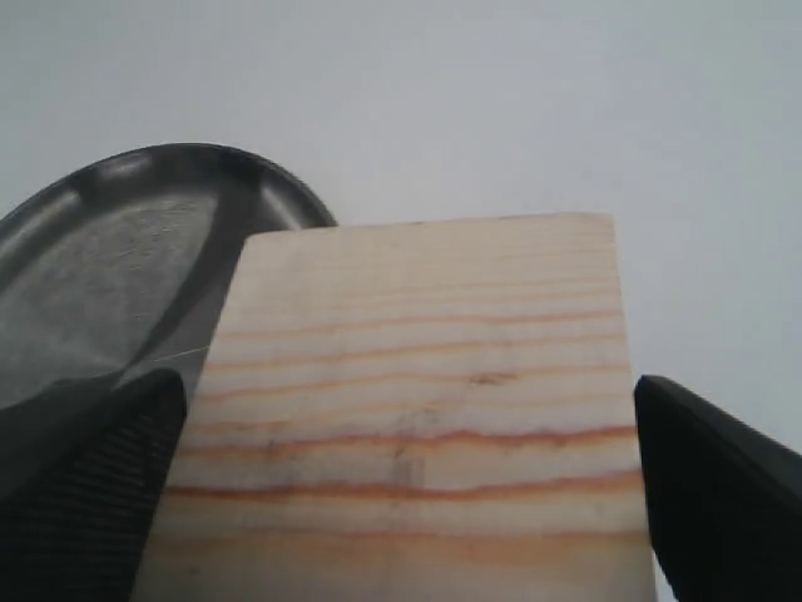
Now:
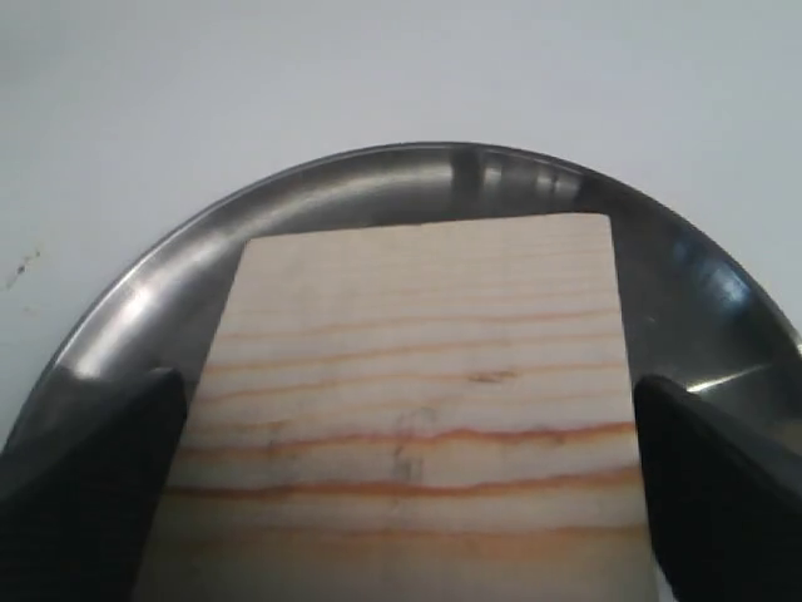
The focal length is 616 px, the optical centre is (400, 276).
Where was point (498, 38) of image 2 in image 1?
[168, 72]
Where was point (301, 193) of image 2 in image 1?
[37, 218]
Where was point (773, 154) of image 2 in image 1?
[337, 101]
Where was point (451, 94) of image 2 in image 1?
[141, 121]
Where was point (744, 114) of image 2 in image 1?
[321, 81]
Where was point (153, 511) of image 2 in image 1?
on the gripper
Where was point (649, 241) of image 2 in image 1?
[257, 177]
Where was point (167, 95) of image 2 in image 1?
out of view
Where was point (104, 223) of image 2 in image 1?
out of view
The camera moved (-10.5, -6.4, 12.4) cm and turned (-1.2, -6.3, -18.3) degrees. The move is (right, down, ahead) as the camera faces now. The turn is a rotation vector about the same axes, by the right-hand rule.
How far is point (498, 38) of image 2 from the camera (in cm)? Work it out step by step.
In image 1: (168, 72)
Lens distortion: small
With the camera's turn undone = (168, 72) rotated by (1.2, 6.3, 18.3) degrees = (315, 13)
Shift in x = 315 - 498 = -183 px
Pixels from centre = 315 - 400 = -85 px
Depth = (focal length * move right - pixels from centre * move ahead) / shift = (616 * (-10.5) - (-85) * 12.4) / (-183) = (-6468 - (-1054)) / (-183) = -5414 / (-183) = 29.6 cm
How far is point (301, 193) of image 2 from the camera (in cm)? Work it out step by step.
In image 1: (37, 218)
Lens distortion: small
With the camera's turn undone = (37, 218) rotated by (1.2, 6.3, 18.3) degrees = (157, 113)
Shift in x = 157 - 301 = -144 px
Pixels from centre = 157 - 400 = -243 px
Depth = (focal length * move right - pixels from centre * move ahead) / shift = (616 * (-10.5) - (-243) * 12.4) / (-144) = (-6468 - (-3013.2)) / (-144) = -3454.8 / (-144) = 24.0 cm
